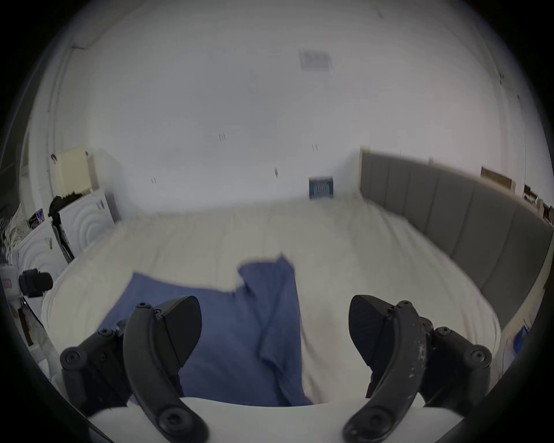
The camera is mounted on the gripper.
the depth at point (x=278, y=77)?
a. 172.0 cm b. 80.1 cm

b

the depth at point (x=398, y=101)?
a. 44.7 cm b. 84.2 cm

b

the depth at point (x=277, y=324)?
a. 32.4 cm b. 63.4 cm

a

